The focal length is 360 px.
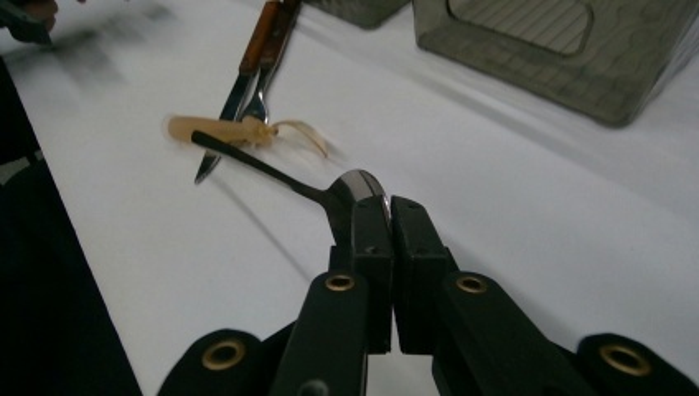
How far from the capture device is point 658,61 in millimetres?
158

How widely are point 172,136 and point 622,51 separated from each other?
265 millimetres

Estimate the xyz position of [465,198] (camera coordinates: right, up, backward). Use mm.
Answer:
(60, 0, -186)

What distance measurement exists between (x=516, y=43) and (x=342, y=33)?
0.487 feet

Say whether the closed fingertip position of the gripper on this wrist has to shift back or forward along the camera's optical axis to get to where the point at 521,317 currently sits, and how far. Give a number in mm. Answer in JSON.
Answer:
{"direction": "back", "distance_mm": 53}

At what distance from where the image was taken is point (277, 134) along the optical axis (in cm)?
24.5

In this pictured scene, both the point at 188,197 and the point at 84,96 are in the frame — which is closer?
the point at 188,197

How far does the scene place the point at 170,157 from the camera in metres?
0.257

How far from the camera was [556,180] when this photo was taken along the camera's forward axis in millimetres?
180

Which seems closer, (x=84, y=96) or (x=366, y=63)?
(x=366, y=63)

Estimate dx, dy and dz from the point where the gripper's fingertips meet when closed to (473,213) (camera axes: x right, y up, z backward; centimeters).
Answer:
(5.4, -0.1, -6.8)

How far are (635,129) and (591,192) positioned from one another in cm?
5.0

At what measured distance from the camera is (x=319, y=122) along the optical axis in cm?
24.3

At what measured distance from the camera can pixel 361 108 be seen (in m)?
0.242

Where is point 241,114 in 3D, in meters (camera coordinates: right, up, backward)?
(-0.079, 0.061, -0.262)

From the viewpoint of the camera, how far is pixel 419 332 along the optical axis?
3.05 inches

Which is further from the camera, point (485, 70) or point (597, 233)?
point (485, 70)

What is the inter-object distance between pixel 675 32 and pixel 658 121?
2.25 inches

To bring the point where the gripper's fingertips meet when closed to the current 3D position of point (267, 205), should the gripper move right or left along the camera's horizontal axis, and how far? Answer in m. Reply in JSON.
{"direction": "left", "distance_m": 0.057}

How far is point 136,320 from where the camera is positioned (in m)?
0.188

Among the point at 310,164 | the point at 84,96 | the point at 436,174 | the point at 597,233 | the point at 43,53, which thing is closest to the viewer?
the point at 597,233

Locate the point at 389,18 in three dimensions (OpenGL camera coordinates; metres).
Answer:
(0.034, 0.148, -0.295)

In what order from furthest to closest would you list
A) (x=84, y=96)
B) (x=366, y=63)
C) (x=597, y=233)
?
(x=84, y=96)
(x=366, y=63)
(x=597, y=233)

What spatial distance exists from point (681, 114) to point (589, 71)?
0.057 metres

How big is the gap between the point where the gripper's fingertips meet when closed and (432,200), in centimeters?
8.5

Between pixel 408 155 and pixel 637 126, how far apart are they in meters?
0.121

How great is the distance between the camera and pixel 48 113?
0.334 meters
